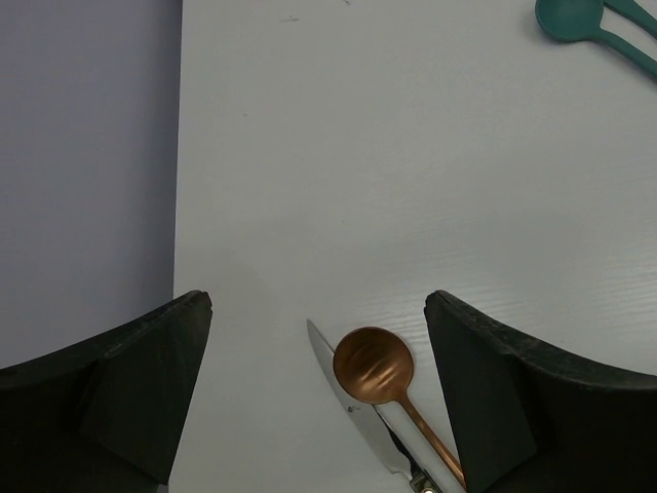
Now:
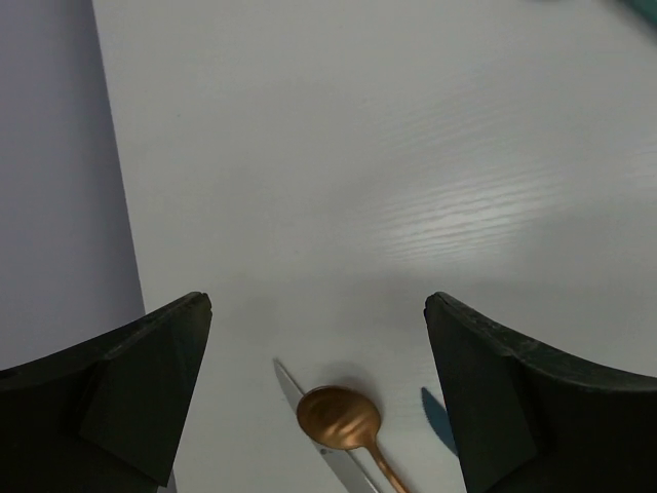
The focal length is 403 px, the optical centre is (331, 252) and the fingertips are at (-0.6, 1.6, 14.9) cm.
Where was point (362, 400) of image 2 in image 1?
[397, 343]
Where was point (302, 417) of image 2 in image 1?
[338, 363]
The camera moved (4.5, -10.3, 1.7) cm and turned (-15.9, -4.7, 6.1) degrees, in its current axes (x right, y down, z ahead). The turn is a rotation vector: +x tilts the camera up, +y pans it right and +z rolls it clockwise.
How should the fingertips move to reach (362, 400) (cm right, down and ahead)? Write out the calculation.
In image 1: (397, 343)
Lens distortion: small
Corrected for the turn = (397, 343) rotated by (15.9, 4.7, -6.1) degrees = (433, 221)
Parallax in y = 221 - 400 = -179 px
Pixels from centre = 221 - 252 = -31 px
Depth = (focal length * move down - pixels from centre * move ahead) / parallax = (403 * (-10.3) - (-31) * 1.7) / (-179) = (-4150.9 - (-52.7)) / (-179) = -4098.2 / (-179) = 22.9 cm
Right of the camera = (x - centre x) * depth / focal length = (362 - 331) * 22.9 / 403 = 1.8 cm
Down from the camera = (y - centre y) * depth / focal length = (400 - 252) * 22.9 / 403 = 8.4 cm
From the fingertips = (right, down, depth) - fingertips = (1.8, 8.4, 22.9) - (-0.6, 1.6, 14.9) = (2.4, 6.8, 8.0) cm
Would the fingertips close on that exact spot? no
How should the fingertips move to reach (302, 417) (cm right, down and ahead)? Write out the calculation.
In image 1: (338, 363)
Lens distortion: small
Corrected for the turn = (338, 363) rotated by (15.9, 4.7, -6.1) degrees = (376, 246)
Parallax in y = 246 - 417 = -171 px
Pixels from centre = 246 - 252 = -6 px
Depth = (focal length * move down - pixels from centre * move ahead) / parallax = (403 * (-10.3) - (-6) * 1.7) / (-171) = (-4150.9 - (-10.2)) / (-171) = -4140.7 / (-171) = 24.2 cm
Right of the camera = (x - centre x) * depth / focal length = (302 - 331) * 24.2 / 403 = -1.7 cm
Down from the camera = (y - centre y) * depth / focal length = (417 - 252) * 24.2 / 403 = 9.9 cm
From the fingertips = (right, down, depth) - fingertips = (-1.7, 9.9, 24.2) - (-0.6, 1.6, 14.9) = (-1.1, 8.3, 9.3) cm
Would the fingertips close on that exact spot? no
